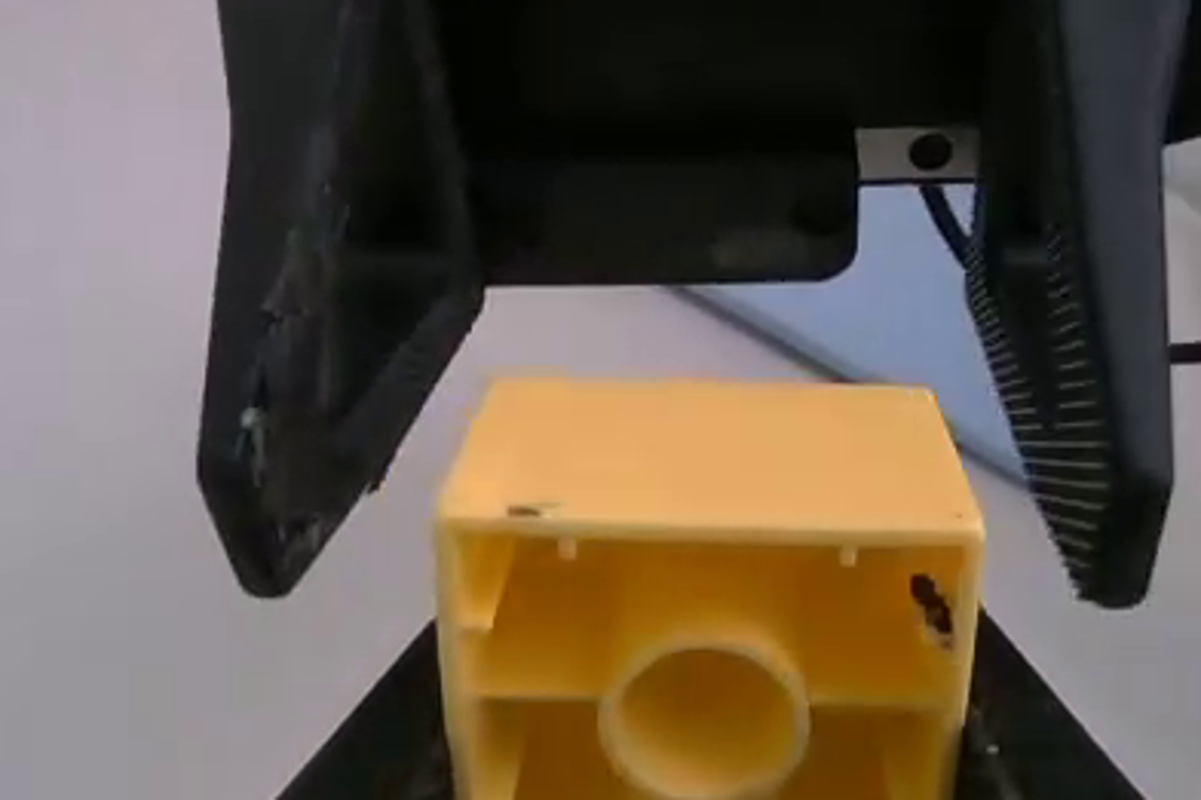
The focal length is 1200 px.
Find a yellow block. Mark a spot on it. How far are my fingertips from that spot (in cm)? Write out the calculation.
Where the fingertips would meet: pixel (700, 669), depth ≈ 9.5 cm
Yellow block: pixel (712, 501), depth ≈ 6.7 cm
Forward = object depth − fingertip depth = 6.7 − 9.5 = -2.8 cm
Right of the fingertips ≈ 0.1 cm
Down from the fingertips ≈ -2.0 cm
Total distance = √(forward² + right² + down²) = √((-2.8)² + 0.1² + (-2.0)²) = 3.4 cm
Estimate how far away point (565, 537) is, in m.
0.07
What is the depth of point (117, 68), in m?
0.49
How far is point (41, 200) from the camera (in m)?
0.42
